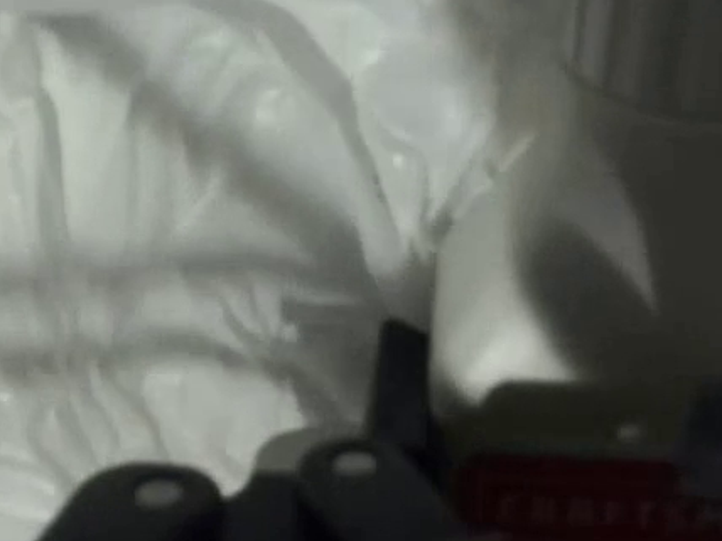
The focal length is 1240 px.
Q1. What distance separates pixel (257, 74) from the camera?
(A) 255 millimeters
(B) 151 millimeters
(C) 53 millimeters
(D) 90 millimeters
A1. B

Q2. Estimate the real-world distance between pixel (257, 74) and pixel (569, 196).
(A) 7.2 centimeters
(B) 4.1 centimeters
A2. B

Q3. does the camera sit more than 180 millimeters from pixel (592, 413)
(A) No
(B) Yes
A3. A

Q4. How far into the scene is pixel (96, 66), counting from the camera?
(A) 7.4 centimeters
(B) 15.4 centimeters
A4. B

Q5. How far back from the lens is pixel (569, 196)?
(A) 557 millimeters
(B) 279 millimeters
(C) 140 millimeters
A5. C

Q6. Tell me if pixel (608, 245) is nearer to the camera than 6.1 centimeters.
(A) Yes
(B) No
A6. B

